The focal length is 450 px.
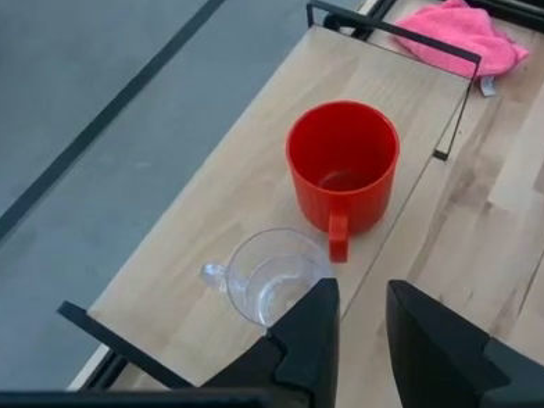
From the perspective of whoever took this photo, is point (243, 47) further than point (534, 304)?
Yes

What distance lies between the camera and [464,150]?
1.946 ft

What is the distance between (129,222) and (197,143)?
374 millimetres

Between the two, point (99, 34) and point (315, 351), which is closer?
point (315, 351)

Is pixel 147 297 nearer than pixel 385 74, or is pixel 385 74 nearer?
pixel 147 297

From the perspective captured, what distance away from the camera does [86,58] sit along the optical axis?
199.1 cm

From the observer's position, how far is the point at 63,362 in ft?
4.548

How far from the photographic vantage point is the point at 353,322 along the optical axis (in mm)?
509

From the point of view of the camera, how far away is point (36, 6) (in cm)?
219.1

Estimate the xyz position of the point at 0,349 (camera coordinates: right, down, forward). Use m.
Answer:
(-0.819, 0.443, 1.439)

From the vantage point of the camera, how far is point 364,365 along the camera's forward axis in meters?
0.484

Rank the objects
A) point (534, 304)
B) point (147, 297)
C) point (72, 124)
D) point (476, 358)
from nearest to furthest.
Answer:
point (476, 358) → point (147, 297) → point (534, 304) → point (72, 124)

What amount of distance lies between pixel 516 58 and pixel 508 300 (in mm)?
359

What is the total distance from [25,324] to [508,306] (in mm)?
1447

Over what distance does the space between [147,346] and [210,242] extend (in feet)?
0.337

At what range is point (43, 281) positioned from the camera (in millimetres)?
1528

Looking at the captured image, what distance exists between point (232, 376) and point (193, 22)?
7.098 ft

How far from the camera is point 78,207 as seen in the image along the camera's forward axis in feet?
5.395

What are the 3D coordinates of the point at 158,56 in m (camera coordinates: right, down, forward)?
(-0.466, -0.618, 1.964)

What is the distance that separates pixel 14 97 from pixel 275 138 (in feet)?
6.006

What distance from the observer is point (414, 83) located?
1.549 ft

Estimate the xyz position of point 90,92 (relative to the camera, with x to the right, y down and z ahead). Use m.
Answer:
(-0.716, -0.445, 1.896)

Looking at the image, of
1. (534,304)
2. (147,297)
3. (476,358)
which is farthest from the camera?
(534,304)
